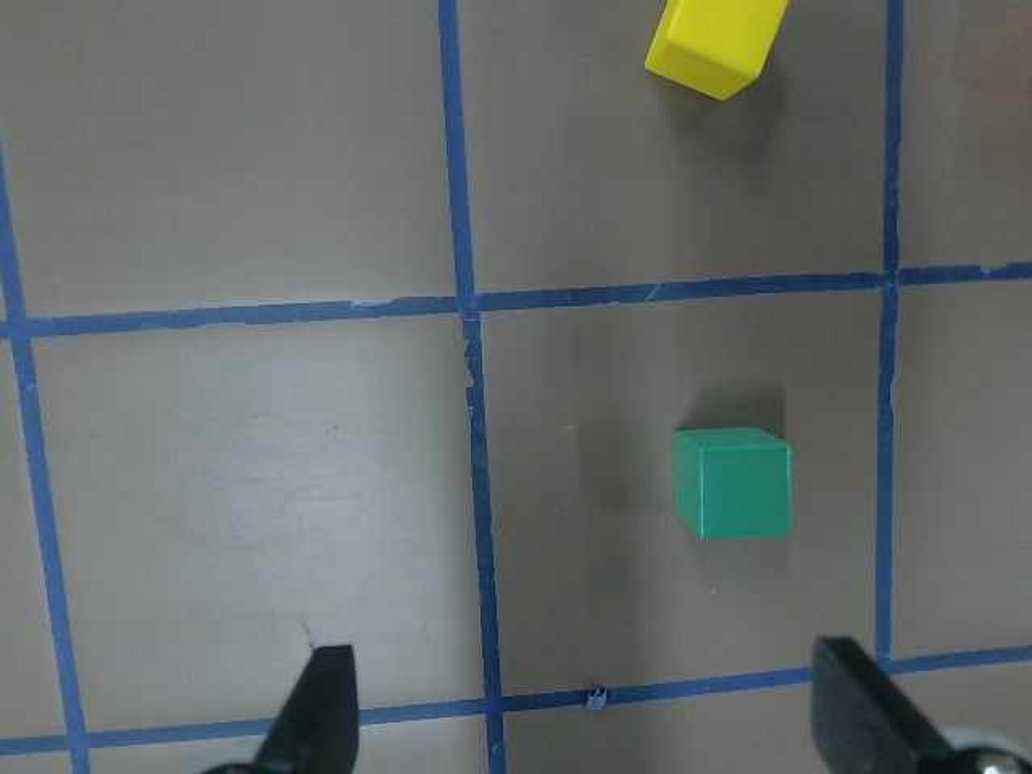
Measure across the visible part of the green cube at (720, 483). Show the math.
True size ≈ 6.1 cm
Opposite edges: (676, 483), (790, 483)
Apparent size = 790 − 676 = 114 px
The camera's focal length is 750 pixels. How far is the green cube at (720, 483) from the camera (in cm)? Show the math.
Distance from the camera = focal length × true size / apparent size = 750 × 6.1 / 114 = 40.1 cm
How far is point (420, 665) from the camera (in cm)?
44.0
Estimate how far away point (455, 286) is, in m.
0.411
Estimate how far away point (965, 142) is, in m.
0.422
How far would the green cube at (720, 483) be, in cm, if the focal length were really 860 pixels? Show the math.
Distance from the camera = focal length × true size / apparent size = 860 × 6.1 / 114 = 46.0 cm
